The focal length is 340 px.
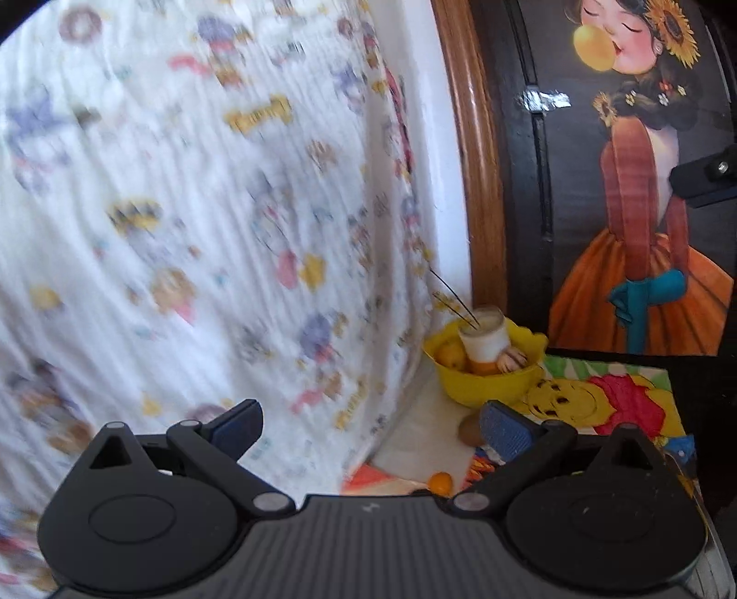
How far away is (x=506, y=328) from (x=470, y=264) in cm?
18.9

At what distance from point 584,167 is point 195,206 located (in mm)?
832

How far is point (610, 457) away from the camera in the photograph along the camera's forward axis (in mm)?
64

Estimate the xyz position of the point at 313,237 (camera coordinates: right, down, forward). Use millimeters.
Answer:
(-48, -69, 281)

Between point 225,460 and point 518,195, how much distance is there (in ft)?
2.838

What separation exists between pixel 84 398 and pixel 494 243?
0.658 meters

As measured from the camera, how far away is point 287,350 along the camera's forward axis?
10.35 inches

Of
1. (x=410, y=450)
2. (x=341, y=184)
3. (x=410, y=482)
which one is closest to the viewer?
(x=341, y=184)

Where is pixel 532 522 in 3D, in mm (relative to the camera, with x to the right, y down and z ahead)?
(28, 35, 46)

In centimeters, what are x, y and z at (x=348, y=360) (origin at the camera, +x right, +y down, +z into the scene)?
(-2.2, 4.1, 33.3)

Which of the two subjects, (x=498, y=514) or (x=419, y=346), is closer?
(x=498, y=514)

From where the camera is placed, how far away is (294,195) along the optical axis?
0.261 meters

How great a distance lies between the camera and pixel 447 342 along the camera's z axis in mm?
595

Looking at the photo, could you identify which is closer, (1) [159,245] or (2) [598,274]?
(1) [159,245]

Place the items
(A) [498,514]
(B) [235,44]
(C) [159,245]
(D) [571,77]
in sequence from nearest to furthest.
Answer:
(A) [498,514]
(C) [159,245]
(B) [235,44]
(D) [571,77]

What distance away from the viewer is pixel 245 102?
21.8cm

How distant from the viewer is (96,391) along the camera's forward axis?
14.2cm

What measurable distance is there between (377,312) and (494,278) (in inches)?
12.38

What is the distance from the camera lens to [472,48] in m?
0.479

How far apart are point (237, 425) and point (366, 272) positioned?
0.252 meters

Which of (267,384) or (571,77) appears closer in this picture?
(267,384)

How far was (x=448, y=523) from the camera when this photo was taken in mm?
51

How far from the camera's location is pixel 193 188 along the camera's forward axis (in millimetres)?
192
